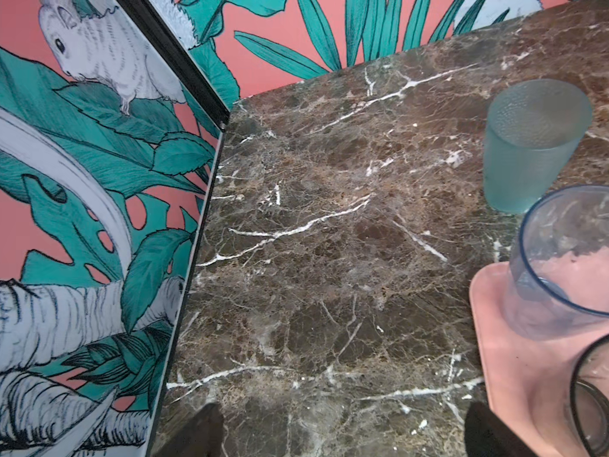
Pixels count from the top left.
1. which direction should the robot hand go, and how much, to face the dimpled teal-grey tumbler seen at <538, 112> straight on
right: 0.18 meters / up: 0.07 meters
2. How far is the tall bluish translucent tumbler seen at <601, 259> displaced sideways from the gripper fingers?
right: 0.20 meters
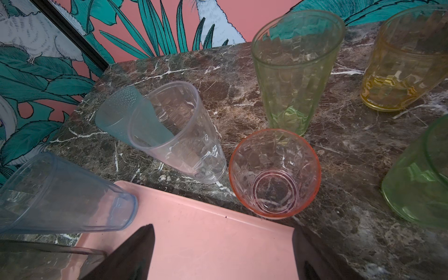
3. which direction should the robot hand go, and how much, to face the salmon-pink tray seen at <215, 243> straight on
left: 0.01 meters / down: 0.12 meters
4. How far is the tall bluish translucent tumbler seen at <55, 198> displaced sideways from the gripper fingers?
left: 0.18 meters
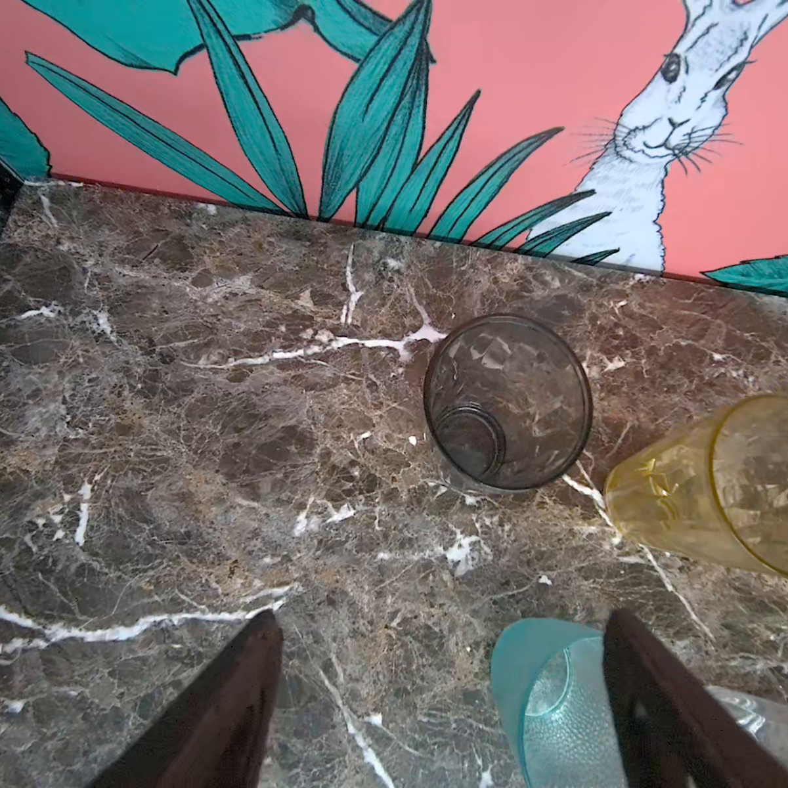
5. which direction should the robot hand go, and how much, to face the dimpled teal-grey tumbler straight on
right: 0.08 meters / down: 0.23 meters
